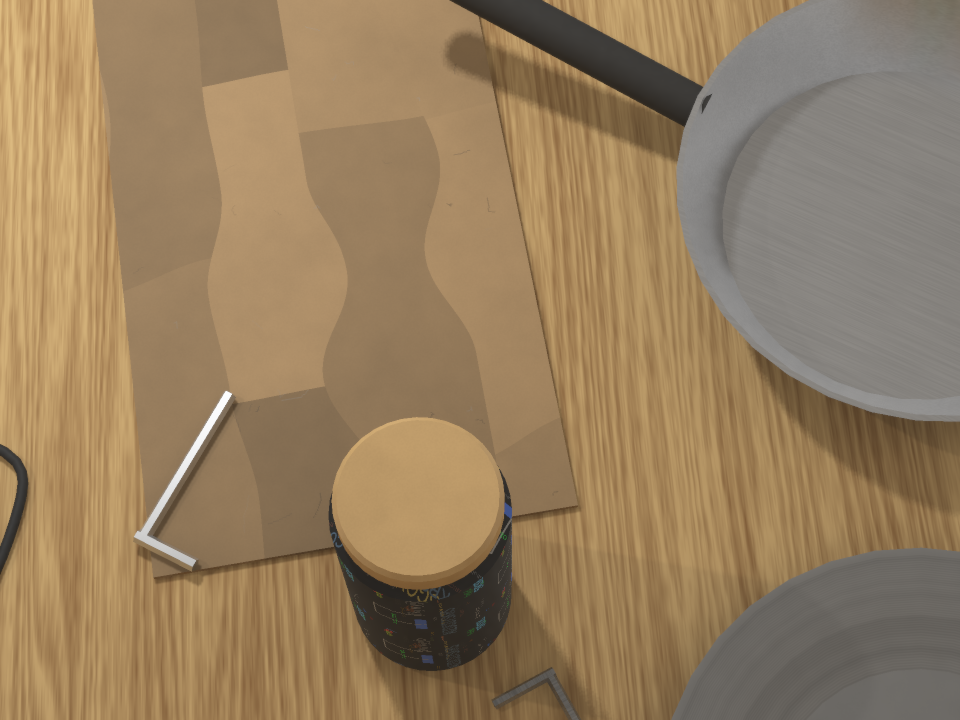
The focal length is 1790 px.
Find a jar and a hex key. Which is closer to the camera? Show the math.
Jar: pixel (424, 542), depth ≈ 69.5 cm
Hex key: pixel (176, 485), depth ≈ 85.6 cm
Comparison: 69.5 < 85.6
Closer to the camera: jar
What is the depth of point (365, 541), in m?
0.696
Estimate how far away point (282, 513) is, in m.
0.856
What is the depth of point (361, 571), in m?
0.709
